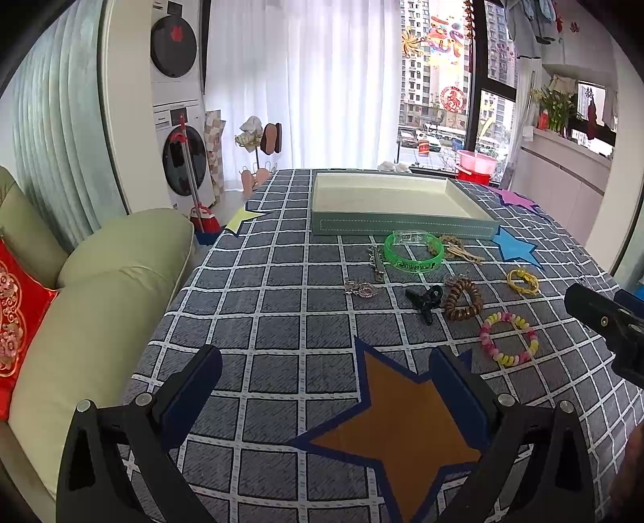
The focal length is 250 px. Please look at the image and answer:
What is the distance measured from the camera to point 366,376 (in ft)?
0.565

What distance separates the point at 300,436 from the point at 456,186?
505 millimetres

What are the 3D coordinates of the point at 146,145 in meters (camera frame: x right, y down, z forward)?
(-0.708, -0.516, 0.696)

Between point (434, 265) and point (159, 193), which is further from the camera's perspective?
point (159, 193)

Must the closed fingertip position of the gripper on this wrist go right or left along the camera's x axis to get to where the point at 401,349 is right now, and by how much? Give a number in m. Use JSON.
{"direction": "right", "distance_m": 0.063}

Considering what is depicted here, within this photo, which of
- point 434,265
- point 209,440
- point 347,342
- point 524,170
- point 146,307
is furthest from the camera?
point 524,170

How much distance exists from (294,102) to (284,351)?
6.459 feet

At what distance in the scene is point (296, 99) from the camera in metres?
1.551

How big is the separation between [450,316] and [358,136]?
188.5cm

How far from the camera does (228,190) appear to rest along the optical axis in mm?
2044

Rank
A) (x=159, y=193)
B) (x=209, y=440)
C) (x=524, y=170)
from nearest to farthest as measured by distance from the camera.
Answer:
1. (x=209, y=440)
2. (x=159, y=193)
3. (x=524, y=170)

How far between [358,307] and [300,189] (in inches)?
13.00

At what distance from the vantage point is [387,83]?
55.39 inches

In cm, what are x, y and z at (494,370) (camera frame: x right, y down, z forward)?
(14.4, 8.1, 16.3)

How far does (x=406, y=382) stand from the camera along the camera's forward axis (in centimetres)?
16.6

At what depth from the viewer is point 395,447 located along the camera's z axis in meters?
0.128

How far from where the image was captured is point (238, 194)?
199.0 cm

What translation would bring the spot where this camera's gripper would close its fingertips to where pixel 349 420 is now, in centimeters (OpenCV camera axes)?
(1.7, 6.2, 1.5)

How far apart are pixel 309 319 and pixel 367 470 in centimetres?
13.4

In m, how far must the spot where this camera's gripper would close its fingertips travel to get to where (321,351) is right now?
0.066

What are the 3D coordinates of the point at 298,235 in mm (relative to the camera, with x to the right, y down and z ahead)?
(-36, -54, 332)

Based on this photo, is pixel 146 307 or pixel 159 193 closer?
pixel 146 307

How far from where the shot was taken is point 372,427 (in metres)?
0.140

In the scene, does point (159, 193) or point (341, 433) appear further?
point (159, 193)

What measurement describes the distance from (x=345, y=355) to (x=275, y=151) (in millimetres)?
1923

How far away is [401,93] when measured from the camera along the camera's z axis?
1.456 metres

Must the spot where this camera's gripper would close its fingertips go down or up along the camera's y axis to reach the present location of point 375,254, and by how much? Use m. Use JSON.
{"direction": "up", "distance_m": 0.059}
